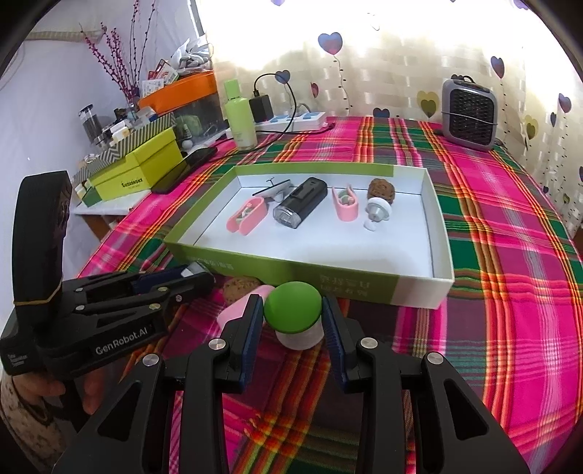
how about the spot at pixel <214, 270>, is it farther than 4 in from the camera Answer: Yep.
Estimate how far from the lens the box at <443, 263> is. Answer in a sentence. Answer: It's roughly 5.1 in from the lens.
20 in: is the spot at pixel <203, 227> farther than that from the camera? Answer: Nope.
Does the spot at pixel <216, 173> fall at a range of less than 8 in from the camera? Answer: Nope.
